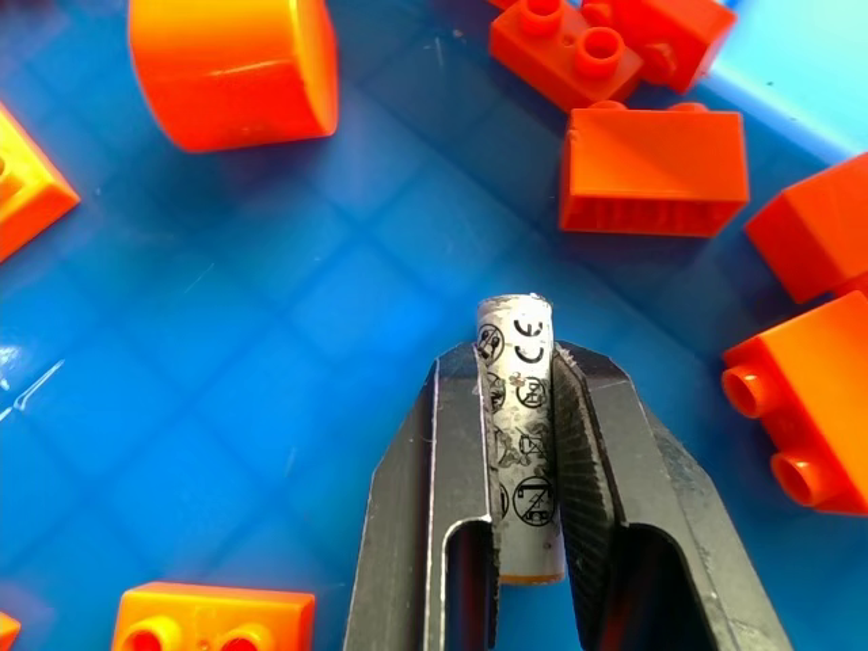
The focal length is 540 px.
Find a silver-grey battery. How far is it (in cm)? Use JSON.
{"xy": [517, 407], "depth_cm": 8.9}
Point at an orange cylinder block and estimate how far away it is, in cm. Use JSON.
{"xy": [233, 69], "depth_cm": 9.8}
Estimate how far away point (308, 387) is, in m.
0.111
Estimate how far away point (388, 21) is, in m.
0.138
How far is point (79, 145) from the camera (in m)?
0.134
